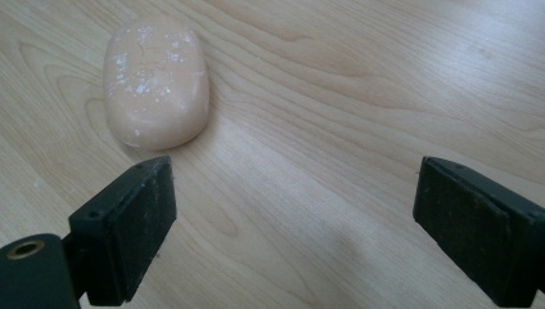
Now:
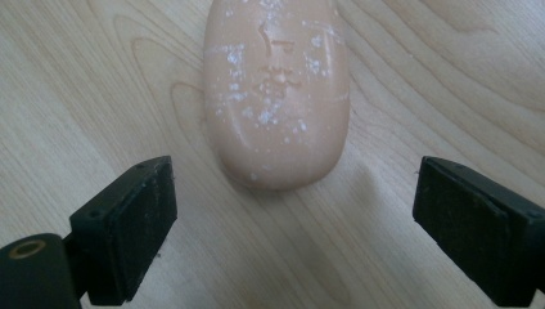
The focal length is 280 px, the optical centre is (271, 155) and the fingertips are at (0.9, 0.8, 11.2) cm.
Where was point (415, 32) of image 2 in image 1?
[259, 45]
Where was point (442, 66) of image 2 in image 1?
[281, 60]
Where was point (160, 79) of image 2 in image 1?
[77, 98]
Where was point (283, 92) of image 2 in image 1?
[153, 73]
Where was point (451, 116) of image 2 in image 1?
[293, 87]
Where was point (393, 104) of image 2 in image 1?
[251, 87]
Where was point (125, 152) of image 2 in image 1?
[44, 151]
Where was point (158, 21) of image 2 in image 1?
[78, 64]
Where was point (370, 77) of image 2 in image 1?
[232, 74]
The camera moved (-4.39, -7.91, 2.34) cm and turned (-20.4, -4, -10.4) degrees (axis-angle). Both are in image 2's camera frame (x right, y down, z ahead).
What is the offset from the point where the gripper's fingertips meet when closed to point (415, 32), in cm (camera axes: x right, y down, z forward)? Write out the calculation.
Match in image 1: (259, 45)
Lens distortion: small
With the camera's turn undone = (259, 45) rotated by (20.4, 4, 10.4) degrees = (314, -94)
Disparity in y = -94 - 32 = -126 px
Pixels from centre = -94 - 155 = -249 px
Depth = (focal length · move down - pixels from centre · move ahead) / disparity = (280 · (-7.91) - (-249) · 2.34) / (-126) = (-2214.8 - (-582.66)) / (-126) = -1632.14 / (-126) = 13.0 cm
Right of the camera = (x - centre x) · depth / focal length = (415 - 271) · 13.0 / 280 = 6.7 cm
Down from the camera = (y - centre y) · depth / focal length = (32 - 155) · 13.0 / 280 = -5.7 cm
Offset = (right, down, depth) - fingertips = (6.7, -5.7, 13.0) - (0.9, 0.8, 11.2) = (5.8, -6.5, 1.8) cm
Would closing now pinch that exact spot? no
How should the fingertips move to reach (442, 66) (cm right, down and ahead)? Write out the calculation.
Match in image 1: (281, 60)
Lens distortion: small
With the camera's turn undone = (281, 60) rotated by (20.4, 4, 10.4) degrees = (337, -67)
Disparity in y = -67 - 66 = -133 px
Pixels from centre = -67 - 155 = -222 px
Depth = (focal length · move down - pixels from centre · move ahead) / disparity = (280 · (-7.91) - (-222) · 2.34) / (-133) = (-2214.8 - (-519.48)) / (-133) = -1695.32 / (-133) = 12.7 cm
Right of the camera ≈ 7.9 cm
Down from the camera ≈ -4.1 cm
Offset = (right, down, depth) - fingertips = (7.9, -4.1, 12.7) - (0.9, 0.8, 11.2) = (7.0, -4.9, 1.5) cm
Would closing now pinch that exact spot? no
